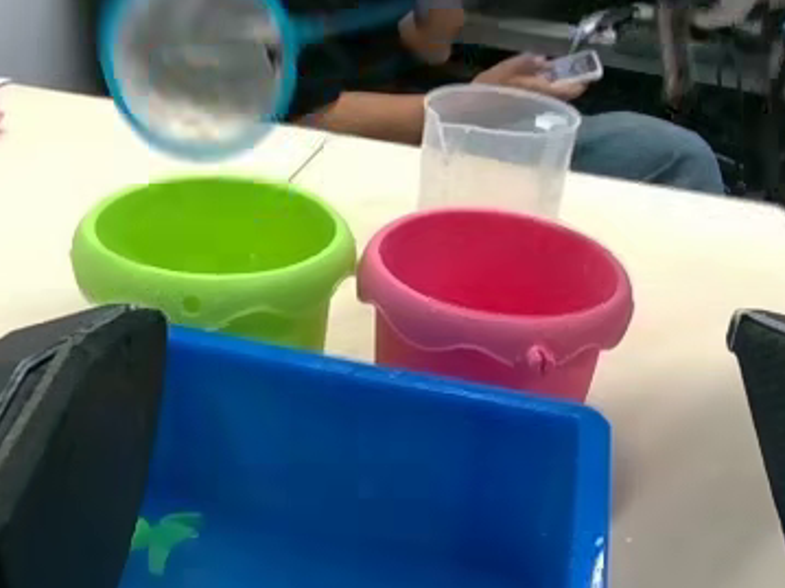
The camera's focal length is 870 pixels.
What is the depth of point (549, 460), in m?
0.30
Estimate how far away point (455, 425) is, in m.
0.30
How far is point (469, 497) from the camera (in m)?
0.31
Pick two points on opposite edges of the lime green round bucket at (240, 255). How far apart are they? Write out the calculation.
Real span ~ 11.3 cm
Endpoints: (81, 222), (344, 277)
Span in pixels = sqrt((344 - 81)**2 + (277 - 222)**2) = 269 px
